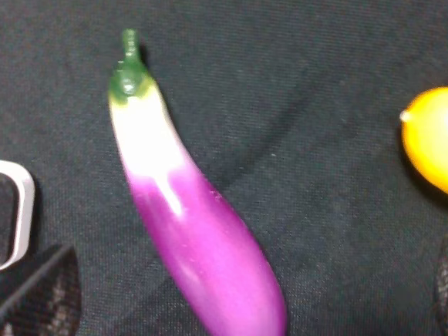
If we only count the gripper's forward direction, how far is the eggplant at (193,235) from the fingertips?
Options: 61 mm | 104 mm | 177 mm
104 mm
If you want to line up with the eggplant at (193,235), is it a left or a right move?
Options: left | right
left
